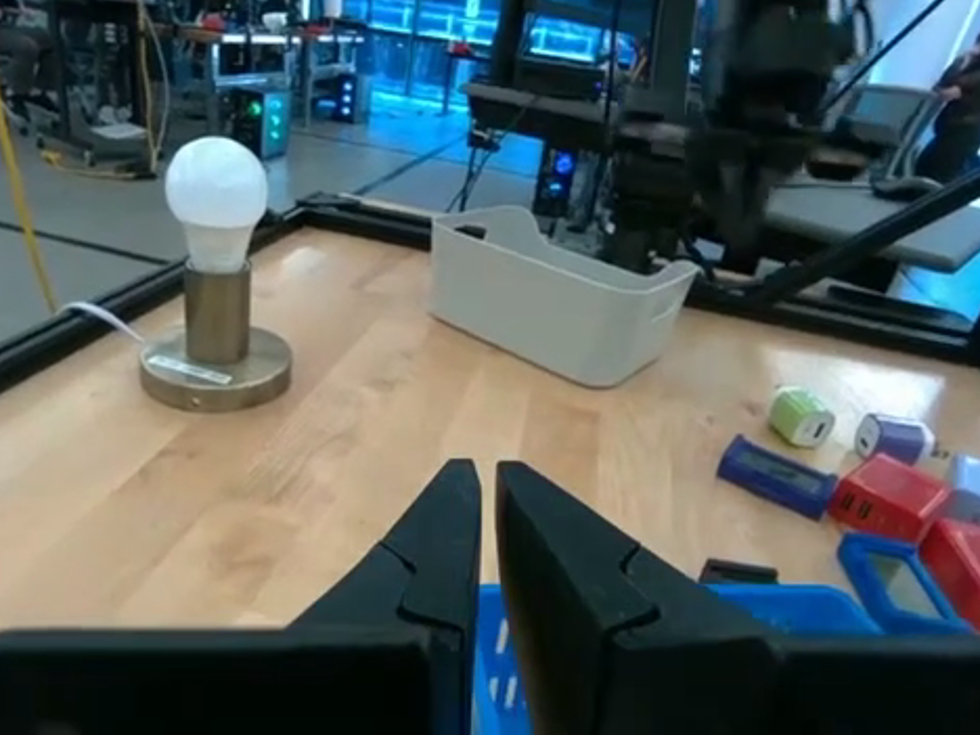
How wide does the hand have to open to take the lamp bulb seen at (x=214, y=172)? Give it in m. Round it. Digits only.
0.06
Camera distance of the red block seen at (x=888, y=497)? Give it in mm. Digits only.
375
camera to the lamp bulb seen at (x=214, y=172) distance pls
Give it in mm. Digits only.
384
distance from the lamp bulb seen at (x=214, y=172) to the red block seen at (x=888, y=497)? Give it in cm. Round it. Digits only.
42
